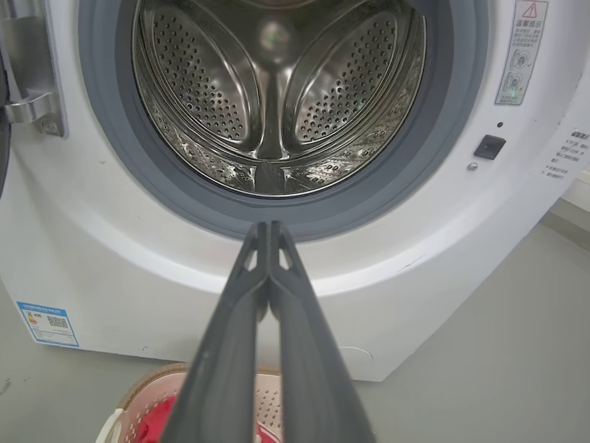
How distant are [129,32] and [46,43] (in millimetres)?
65

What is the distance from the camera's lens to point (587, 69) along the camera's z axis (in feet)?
0.80

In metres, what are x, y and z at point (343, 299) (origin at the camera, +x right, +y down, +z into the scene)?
(0.062, 0.104, 0.411)

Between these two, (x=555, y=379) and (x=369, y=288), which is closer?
(x=369, y=288)

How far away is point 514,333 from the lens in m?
0.80

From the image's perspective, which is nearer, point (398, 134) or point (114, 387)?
point (398, 134)

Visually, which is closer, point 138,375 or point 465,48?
point 465,48

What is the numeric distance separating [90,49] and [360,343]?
491mm

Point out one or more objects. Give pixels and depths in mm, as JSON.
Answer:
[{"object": "drum", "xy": [203, 93], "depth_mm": 628}]

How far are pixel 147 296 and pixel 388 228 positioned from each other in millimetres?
316

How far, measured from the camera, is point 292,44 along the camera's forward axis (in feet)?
1.89

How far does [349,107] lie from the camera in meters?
0.67

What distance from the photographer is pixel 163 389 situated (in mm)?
389

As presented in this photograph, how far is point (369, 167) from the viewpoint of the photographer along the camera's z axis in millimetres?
377

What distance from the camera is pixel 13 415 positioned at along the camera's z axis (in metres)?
0.40

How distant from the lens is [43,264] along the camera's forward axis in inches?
13.60

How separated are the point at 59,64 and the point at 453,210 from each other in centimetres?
40.6

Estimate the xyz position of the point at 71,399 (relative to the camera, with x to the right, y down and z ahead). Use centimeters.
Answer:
(-34.1, 27.3, 43.8)
